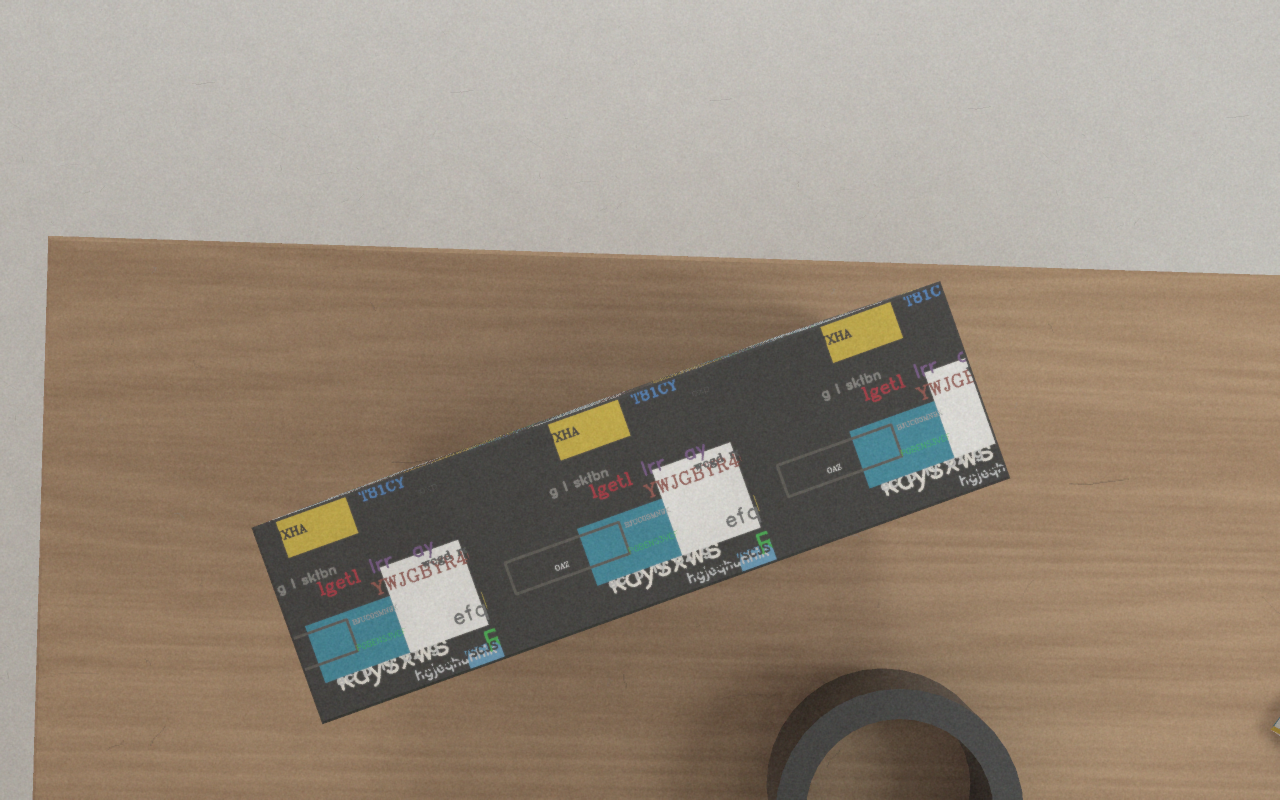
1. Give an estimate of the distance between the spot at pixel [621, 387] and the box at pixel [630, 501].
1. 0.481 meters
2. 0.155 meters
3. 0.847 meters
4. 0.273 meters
4
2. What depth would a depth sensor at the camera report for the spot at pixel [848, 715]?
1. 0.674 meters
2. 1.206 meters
1
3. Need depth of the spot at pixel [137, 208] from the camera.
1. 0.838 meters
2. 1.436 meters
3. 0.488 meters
2
